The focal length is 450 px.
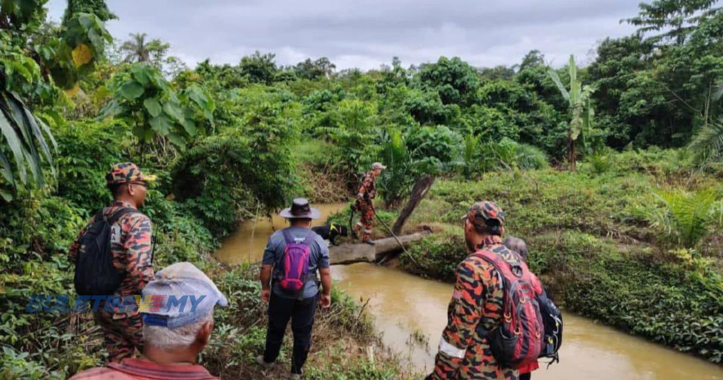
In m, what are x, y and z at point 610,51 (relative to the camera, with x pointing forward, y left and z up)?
(21.95, -12.15, 6.76)

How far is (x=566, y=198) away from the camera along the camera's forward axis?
1090 centimetres

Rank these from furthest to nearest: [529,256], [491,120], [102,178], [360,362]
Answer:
[491,120] > [529,256] > [102,178] > [360,362]

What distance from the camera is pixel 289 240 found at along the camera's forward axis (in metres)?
3.53

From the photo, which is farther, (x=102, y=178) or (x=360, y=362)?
(x=102, y=178)

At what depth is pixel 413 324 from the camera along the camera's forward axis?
6391mm

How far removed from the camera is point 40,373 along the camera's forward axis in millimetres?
2762

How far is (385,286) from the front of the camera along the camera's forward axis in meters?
8.09

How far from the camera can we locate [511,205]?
35.4ft

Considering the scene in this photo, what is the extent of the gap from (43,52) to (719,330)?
23.4ft

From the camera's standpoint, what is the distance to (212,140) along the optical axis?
876 cm

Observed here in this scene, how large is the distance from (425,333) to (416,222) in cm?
448

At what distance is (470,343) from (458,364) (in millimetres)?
129

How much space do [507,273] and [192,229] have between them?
22.5 ft

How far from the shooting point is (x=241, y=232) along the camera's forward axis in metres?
10.7

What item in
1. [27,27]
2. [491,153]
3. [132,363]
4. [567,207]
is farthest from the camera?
[491,153]

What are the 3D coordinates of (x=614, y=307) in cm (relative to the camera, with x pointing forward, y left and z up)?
(640, -361, -167)

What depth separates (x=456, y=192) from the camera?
42.4 ft

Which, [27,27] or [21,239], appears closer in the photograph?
[27,27]

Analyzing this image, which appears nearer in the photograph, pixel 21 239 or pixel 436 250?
pixel 21 239

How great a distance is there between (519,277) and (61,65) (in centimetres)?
285

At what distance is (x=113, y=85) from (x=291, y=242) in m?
2.43

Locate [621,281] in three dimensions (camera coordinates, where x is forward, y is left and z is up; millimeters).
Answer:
(6742, -3903, -1370)
